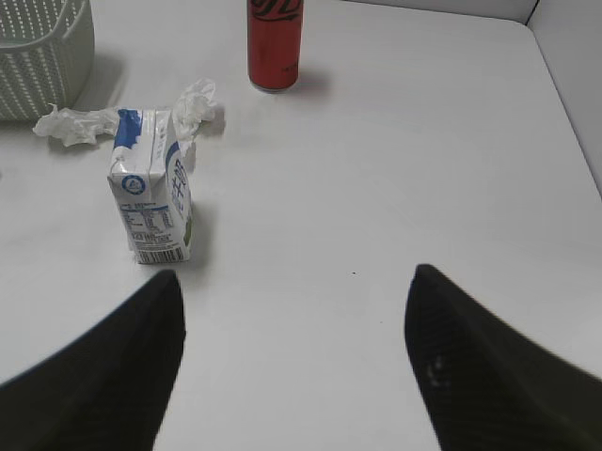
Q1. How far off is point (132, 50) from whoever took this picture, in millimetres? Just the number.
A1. 541

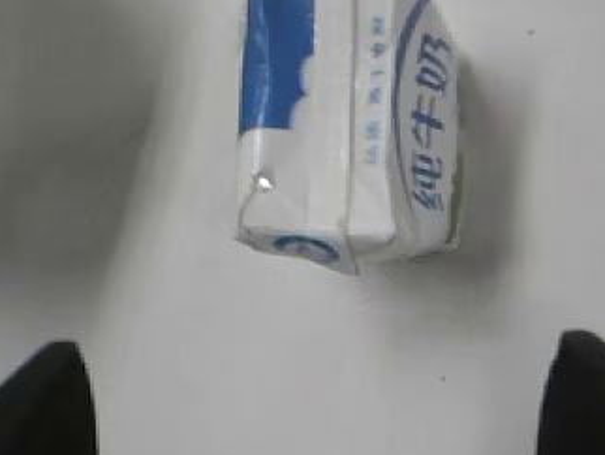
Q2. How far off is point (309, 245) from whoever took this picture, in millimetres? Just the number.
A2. 198

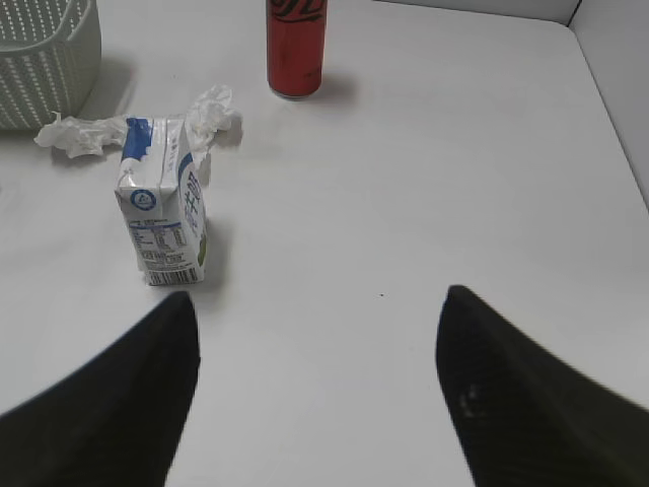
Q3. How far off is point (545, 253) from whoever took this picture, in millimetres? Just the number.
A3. 413

